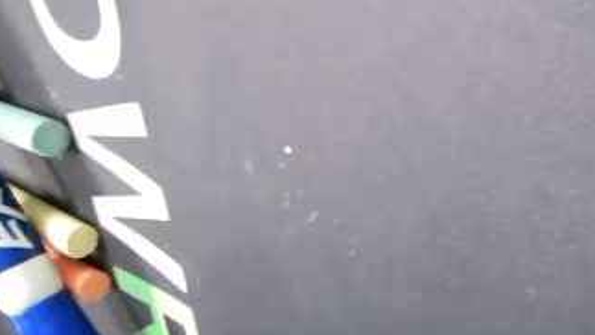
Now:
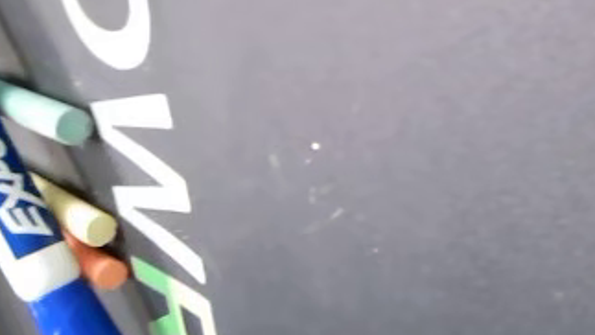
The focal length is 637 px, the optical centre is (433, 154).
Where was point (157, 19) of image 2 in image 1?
[127, 27]
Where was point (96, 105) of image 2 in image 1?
[72, 116]
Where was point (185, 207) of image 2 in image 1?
[163, 215]
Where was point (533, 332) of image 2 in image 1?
[508, 329]
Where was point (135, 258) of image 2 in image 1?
[117, 268]
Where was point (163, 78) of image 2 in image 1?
[135, 86]
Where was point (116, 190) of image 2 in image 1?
[96, 200]
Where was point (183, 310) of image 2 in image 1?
[167, 319]
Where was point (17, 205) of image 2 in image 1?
out of view
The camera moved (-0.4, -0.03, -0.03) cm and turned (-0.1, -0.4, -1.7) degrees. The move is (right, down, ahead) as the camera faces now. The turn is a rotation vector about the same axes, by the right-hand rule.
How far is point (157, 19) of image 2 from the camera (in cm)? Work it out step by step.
Same point in image 1: (127, 27)
Lens distortion: small
Corrected for the turn = (127, 27) rotated by (0.1, 0.4, 1.7) degrees = (136, 17)
Shift in x = 136 - 157 = -21 px
Pixels from centre = 136 - 433 = -297 px
Depth = (focal length · move right - pixels from centre · move ahead) / shift = (637 · (-0.4) - (-297) · (-0.03)) / (-21) = (-254.8 - 8.91) / (-21) = -263.71 / (-21) = 12.6 cm
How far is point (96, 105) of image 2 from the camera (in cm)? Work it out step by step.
Same point in image 1: (72, 116)
Lens distortion: small
Corrected for the turn = (72, 116) rotated by (0.1, 0.4, 1.7) degrees = (79, 104)
Shift in x = 79 - 96 = -17 px
Pixels from centre = 79 - 433 = -354 px
Depth = (focal length · move right - pixels from centre · move ahead) / shift = (637 · (-0.4) - (-354) · (-0.03)) / (-17) = (-254.8 - 10.62) / (-17) = -265.42 / (-17) = 15.6 cm
